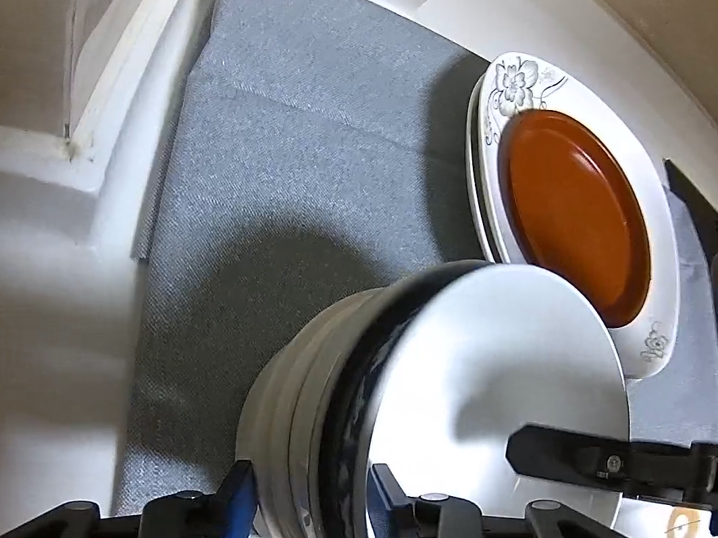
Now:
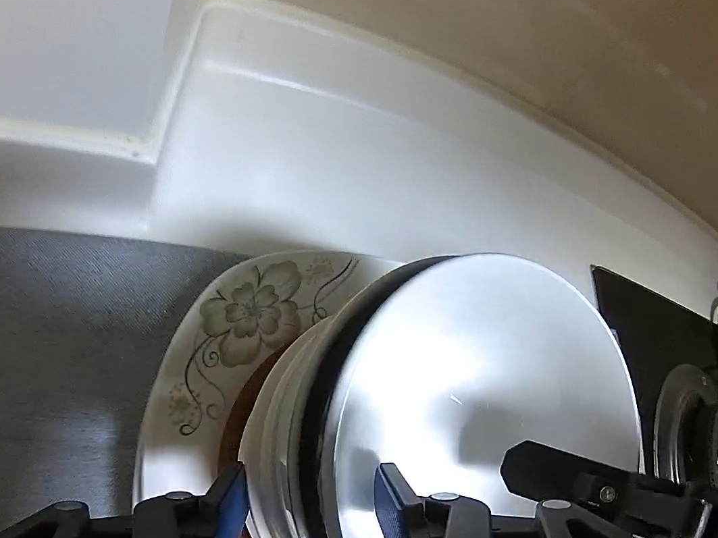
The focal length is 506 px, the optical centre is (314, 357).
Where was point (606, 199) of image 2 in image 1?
[670, 117]
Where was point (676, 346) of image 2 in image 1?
[712, 242]
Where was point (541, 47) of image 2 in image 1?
out of view
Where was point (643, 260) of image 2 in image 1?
[693, 170]
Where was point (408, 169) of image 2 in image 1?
[555, 50]
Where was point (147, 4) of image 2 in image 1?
out of view
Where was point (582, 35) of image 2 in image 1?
out of view
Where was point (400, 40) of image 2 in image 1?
out of view
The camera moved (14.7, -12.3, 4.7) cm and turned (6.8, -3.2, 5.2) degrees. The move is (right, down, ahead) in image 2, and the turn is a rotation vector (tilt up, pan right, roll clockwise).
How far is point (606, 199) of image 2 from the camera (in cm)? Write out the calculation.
In image 1: (670, 117)
Lens distortion: too large to triangulate
Depth ≈ 40.2 cm
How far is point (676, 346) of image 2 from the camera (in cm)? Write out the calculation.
In image 1: (712, 242)
Lens distortion: too large to triangulate
Depth ≈ 39.4 cm
